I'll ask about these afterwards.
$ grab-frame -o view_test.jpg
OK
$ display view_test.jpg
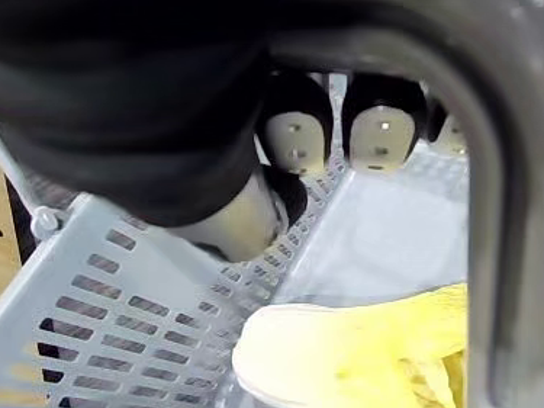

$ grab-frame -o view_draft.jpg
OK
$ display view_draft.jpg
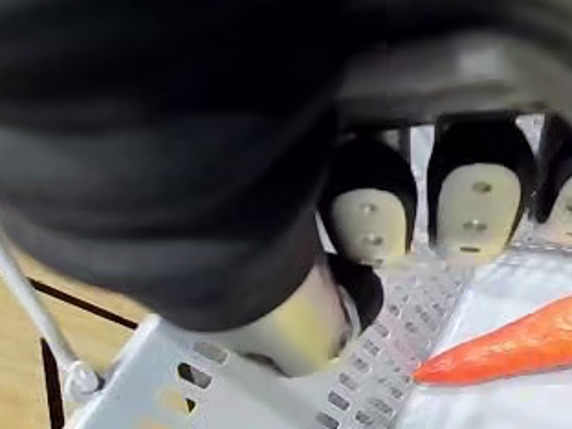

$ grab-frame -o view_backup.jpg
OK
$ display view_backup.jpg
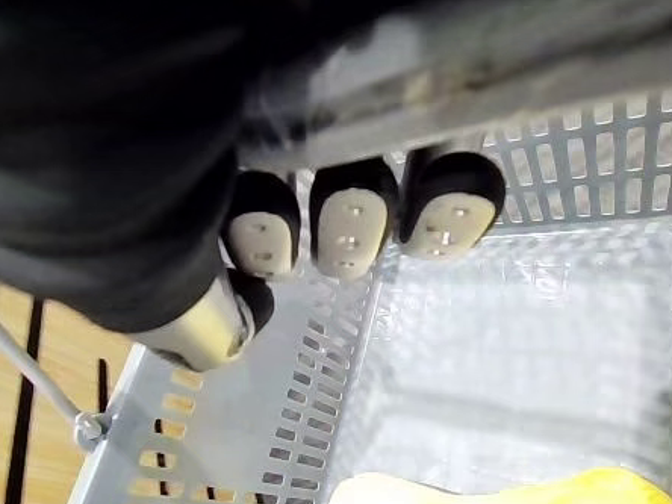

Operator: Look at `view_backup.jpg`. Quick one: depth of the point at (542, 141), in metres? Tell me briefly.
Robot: 0.284 metres or so.
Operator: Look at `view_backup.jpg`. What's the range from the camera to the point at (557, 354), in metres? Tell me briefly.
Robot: Its depth is about 0.287 metres.
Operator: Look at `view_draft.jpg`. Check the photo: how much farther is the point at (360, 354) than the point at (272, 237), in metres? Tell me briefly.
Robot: Close to 0.262 metres.
